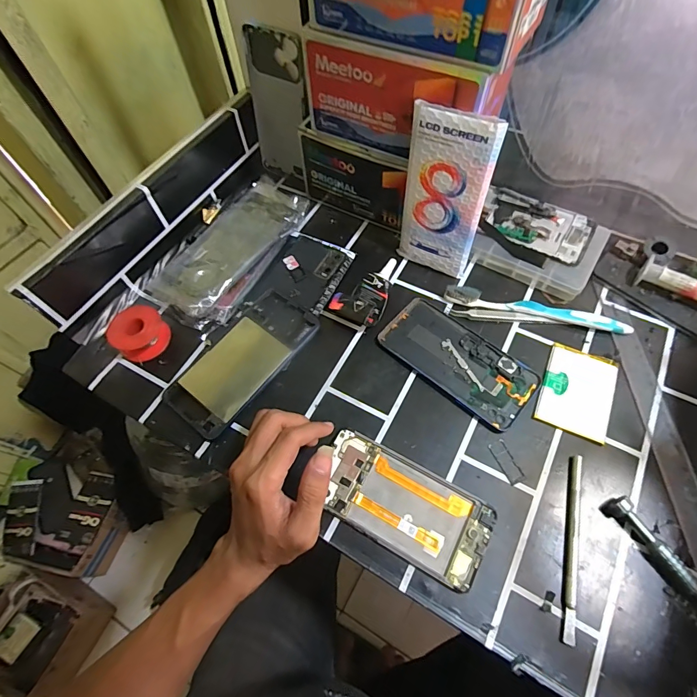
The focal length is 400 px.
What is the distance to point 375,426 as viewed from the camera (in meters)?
0.375

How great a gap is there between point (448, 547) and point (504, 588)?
1.98 inches

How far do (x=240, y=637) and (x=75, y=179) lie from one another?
0.830 metres

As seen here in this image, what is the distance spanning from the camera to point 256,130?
0.519 metres

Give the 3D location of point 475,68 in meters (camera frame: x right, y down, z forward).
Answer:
(0.099, -0.218, 0.312)

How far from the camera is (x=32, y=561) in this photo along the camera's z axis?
91.0cm

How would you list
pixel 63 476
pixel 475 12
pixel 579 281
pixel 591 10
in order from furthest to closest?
pixel 63 476
pixel 579 281
pixel 591 10
pixel 475 12

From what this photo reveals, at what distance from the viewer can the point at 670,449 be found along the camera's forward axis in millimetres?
350

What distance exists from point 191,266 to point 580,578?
461mm

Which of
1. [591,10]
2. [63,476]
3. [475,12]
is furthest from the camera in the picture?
[63,476]

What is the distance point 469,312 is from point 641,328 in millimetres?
174

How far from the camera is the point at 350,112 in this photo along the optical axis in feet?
1.303

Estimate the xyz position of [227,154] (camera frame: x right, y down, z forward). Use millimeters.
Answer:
(-150, -241, 495)

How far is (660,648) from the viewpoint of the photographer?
0.289 metres

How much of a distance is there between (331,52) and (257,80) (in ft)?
0.518

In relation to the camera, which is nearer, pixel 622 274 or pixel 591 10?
pixel 591 10

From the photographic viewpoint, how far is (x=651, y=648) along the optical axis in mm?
289

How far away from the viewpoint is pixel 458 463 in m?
0.357

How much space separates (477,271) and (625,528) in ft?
0.925

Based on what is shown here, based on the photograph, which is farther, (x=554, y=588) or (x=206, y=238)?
(x=206, y=238)

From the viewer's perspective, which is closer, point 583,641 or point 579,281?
point 583,641

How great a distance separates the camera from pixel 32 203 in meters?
0.851

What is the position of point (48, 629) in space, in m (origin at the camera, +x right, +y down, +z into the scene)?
(-0.639, 0.598, 0.852)
